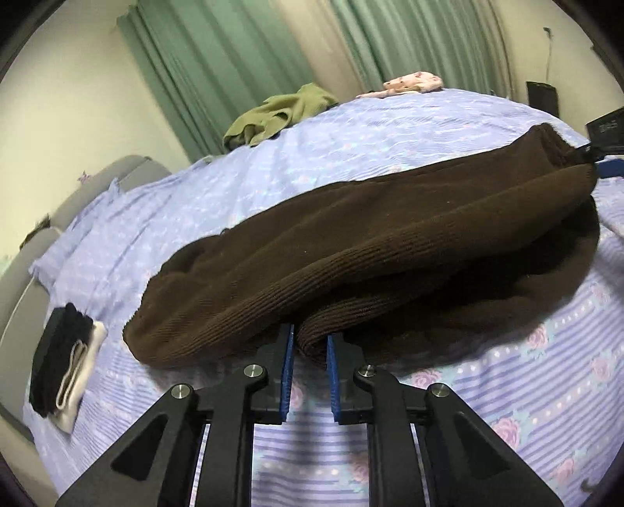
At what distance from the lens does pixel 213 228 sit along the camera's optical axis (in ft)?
1.208

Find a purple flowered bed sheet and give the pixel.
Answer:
[507,390]

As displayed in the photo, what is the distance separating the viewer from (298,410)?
0.431ft

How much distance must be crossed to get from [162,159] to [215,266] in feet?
6.858

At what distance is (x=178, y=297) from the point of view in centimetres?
19.2

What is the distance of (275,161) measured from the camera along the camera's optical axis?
485 millimetres

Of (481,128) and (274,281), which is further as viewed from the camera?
(481,128)

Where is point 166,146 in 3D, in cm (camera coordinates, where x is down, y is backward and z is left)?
(-109.3, -172.1, 129.4)

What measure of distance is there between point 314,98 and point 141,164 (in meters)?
1.162

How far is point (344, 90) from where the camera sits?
4.820ft

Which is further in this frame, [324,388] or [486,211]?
[324,388]

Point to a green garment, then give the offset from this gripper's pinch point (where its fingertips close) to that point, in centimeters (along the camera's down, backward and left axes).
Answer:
(277,113), offset (-68.7, -75.0, 13.4)

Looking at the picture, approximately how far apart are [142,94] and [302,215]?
247.3cm

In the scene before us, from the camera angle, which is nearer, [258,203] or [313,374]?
[313,374]

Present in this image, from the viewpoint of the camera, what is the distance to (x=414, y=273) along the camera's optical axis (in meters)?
0.104

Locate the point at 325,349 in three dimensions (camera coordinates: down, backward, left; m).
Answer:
(0.039, -0.109, -0.008)

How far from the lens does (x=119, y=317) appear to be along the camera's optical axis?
32.4 cm

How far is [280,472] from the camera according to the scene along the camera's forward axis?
4.09 inches

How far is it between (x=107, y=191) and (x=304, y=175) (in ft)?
3.868
